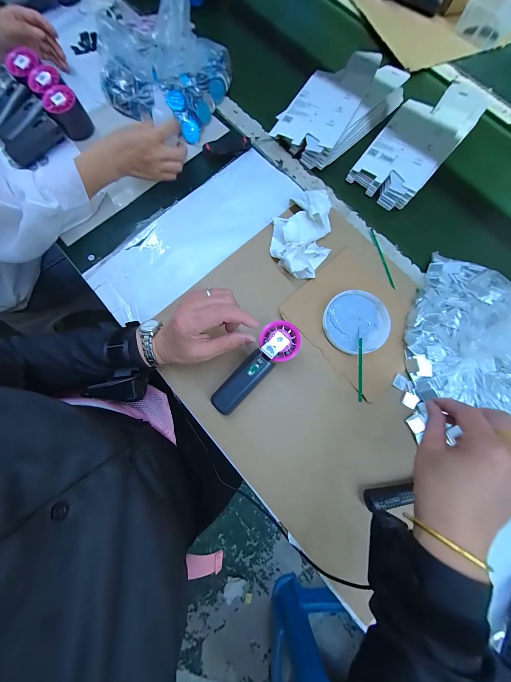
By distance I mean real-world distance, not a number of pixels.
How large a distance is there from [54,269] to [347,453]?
758mm

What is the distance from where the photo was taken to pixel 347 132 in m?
0.45

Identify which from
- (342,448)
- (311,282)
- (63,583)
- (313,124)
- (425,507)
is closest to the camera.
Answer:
(63,583)

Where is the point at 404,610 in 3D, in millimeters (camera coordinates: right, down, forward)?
(125, 225, 201)

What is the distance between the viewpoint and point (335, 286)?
1.341 feet

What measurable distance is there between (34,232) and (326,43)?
0.98 metres

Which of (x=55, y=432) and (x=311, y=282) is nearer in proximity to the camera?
(x=55, y=432)

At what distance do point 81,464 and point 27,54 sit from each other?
72.3 centimetres

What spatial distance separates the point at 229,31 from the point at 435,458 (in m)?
1.07

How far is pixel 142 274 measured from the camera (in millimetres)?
409

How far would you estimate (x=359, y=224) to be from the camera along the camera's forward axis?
0.44 meters

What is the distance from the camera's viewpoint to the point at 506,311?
0.36 meters

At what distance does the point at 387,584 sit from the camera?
223mm

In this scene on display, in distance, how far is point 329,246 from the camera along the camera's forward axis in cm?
41.6

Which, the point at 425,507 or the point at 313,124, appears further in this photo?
the point at 313,124

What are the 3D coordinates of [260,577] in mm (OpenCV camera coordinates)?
(20, 912, 926)

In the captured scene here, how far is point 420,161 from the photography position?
0.44 meters

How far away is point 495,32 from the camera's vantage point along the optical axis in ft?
1.75

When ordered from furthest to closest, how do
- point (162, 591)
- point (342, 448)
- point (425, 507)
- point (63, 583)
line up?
point (342, 448), point (425, 507), point (162, 591), point (63, 583)

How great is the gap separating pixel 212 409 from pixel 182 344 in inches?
5.44

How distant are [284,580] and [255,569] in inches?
4.62

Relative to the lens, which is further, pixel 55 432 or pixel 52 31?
pixel 52 31

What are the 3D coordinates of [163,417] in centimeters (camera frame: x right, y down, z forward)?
(-15.9, 13.3, 41.4)
